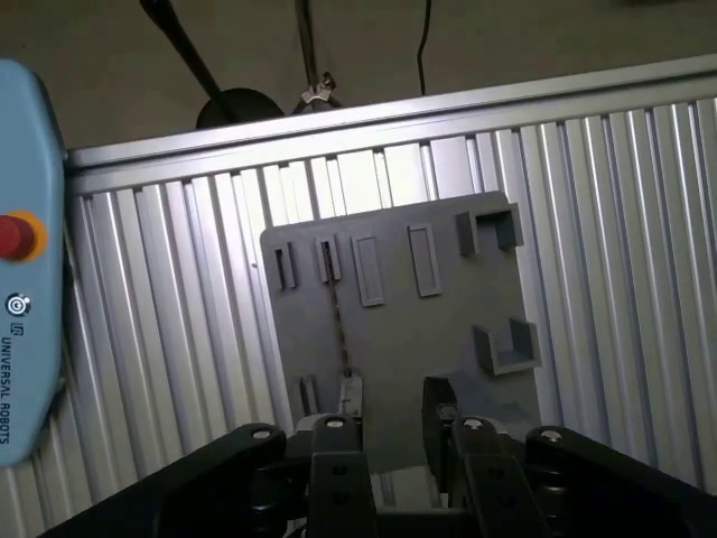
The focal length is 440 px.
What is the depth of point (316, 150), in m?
0.36
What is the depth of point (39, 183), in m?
0.31
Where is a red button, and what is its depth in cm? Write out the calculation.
Location: (16, 232)
Opposite edges: (17, 218), (17, 259)
Size in the image = 259 - 218 = 41 px
Actual size ≈ 2.9 cm
Depth = focal length × actual size / size in the image = 440 × 2.9 / 41 = 31.1 cm
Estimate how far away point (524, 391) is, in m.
0.37
